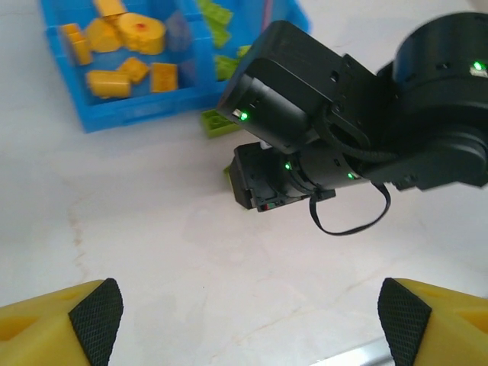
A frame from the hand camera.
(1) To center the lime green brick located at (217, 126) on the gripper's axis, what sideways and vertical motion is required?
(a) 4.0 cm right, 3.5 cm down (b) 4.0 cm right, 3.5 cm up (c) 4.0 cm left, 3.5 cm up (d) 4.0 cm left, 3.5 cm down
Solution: (d)
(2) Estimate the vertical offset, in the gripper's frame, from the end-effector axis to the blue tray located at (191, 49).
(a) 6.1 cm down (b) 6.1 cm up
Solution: (b)
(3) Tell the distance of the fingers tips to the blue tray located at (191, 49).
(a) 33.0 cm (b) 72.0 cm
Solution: (a)
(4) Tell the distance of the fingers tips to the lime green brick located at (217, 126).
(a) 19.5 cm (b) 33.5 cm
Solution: (b)
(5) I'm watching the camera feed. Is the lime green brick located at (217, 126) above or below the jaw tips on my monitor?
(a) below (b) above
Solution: (b)
